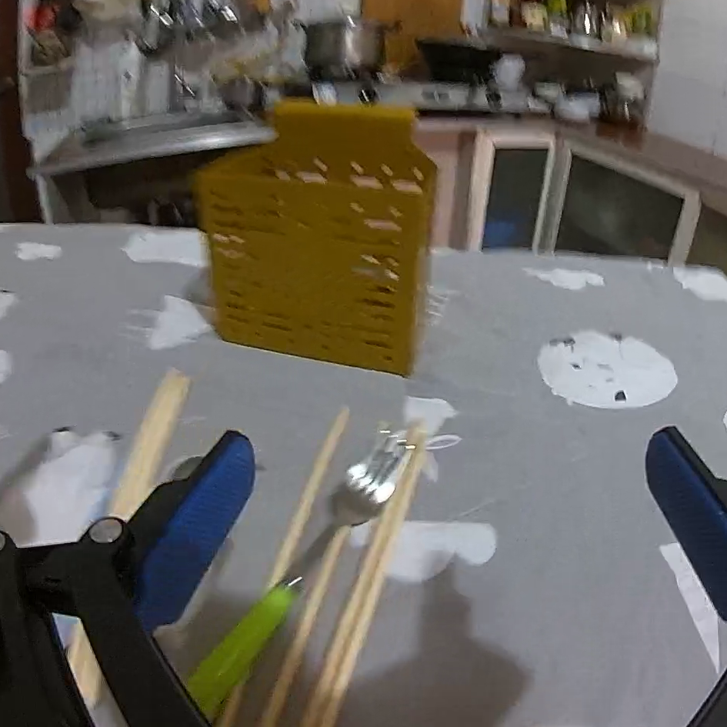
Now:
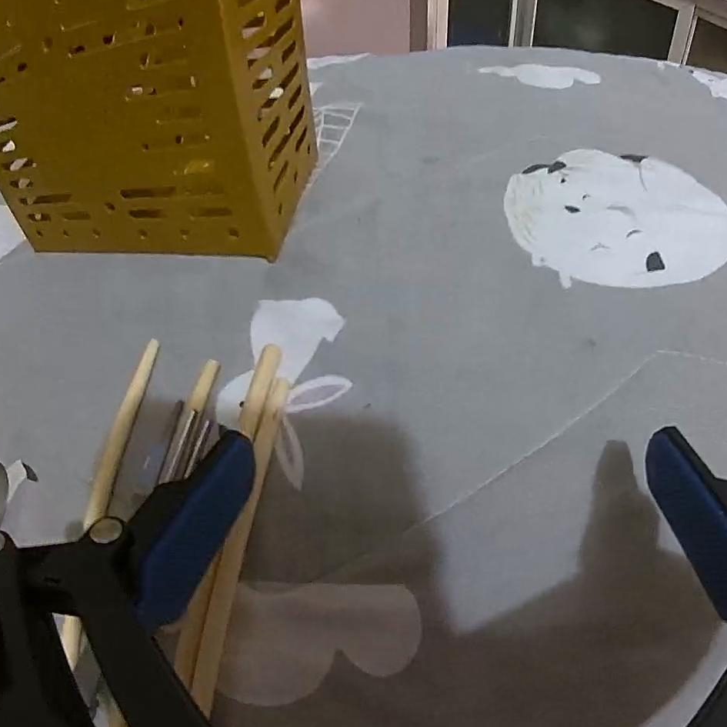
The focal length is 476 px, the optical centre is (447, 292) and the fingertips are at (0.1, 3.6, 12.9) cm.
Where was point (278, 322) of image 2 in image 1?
[419, 407]
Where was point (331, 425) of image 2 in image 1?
[452, 455]
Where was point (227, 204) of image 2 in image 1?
[390, 342]
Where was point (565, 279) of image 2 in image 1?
[569, 401]
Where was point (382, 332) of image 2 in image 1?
[475, 416]
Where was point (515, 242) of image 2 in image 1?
[543, 381]
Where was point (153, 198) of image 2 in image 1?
[342, 329]
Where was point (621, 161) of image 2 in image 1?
[609, 339]
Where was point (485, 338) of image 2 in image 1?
[528, 424]
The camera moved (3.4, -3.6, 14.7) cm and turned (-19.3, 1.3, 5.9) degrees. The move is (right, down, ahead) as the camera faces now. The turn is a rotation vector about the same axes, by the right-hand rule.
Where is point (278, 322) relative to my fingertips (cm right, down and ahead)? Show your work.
In image 1: (419, 407)
Lens distortion: small
Without the rotation = (419, 407) rotated by (19.3, -1.3, -5.9) degrees = (412, 247)
Shift in x = 412 − 278 = 134 px
Pixels from centre = 412 − 447 = -35 px
Depth = (focal length × move right − pixels from centre × move ahead) ÷ shift = (476 × 3.4 − (-35) × 14.7) ÷ 134 = (1618.4 − (-514.5)) ÷ 134 = 2132.9 ÷ 134 = 15.9 cm
Right of the camera ≈ -5.9 cm
Down from the camera ≈ 1.1 cm
Offset = (right, down, depth) − fingertips = (-5.9, 1.1, 15.9) − (0.1, 3.6, 12.9) = (-6.0, -2.5, 3.0) cm
Between the fingers? no
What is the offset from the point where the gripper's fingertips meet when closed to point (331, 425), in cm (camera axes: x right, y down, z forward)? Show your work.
In image 1: (452, 455)
Lens distortion: small
Without the rotation = (452, 455) rotated by (19.3, -1.3, -5.9) degrees = (449, 288)
Shift in y = 288 − 425 = -137 px
Pixels from centre = 288 − 292 = -4 px
Depth = (focal length × move down − pixels from centre × move ahead) ÷ shift = (476 × (-3.6) − (-4) × 14.7) ÷ (-137) = (-1713.6 − (-58.8)) ÷ (-137) = -1654.8 ÷ (-137) = 12.1 cm
Right of the camera ≈ -3.1 cm
Down from the camera ≈ 3.5 cm
Offset = (right, down, depth) − fingertips = (-3.1, 3.5, 12.1) − (0.1, 3.6, 12.9) = (-3.2, -0.1, -0.8) cm
Between the fingers? maybe
